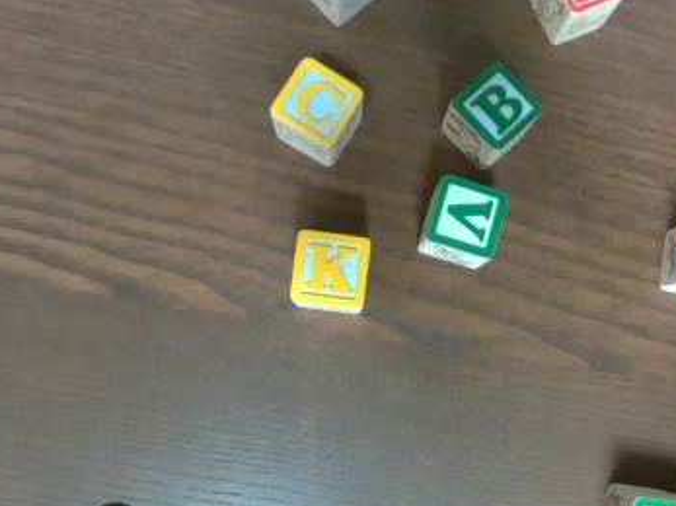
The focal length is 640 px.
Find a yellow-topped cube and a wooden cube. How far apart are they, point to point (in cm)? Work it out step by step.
Yellow-topped cube: pixel (332, 255), depth ≈ 26.1 cm
Wooden cube: pixel (320, 104), depth ≈ 26.5 cm
Gap across the image ≈ 6.4 cm
Depth gap = 26.5 − 26.1 = 0.4 cm
Total distance = √(gap across the image² + depth gap²) = √(6.4² + 0.4²) = 6.4 cm
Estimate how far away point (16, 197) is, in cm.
27.6
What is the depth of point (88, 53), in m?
0.284
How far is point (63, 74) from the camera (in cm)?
28.2
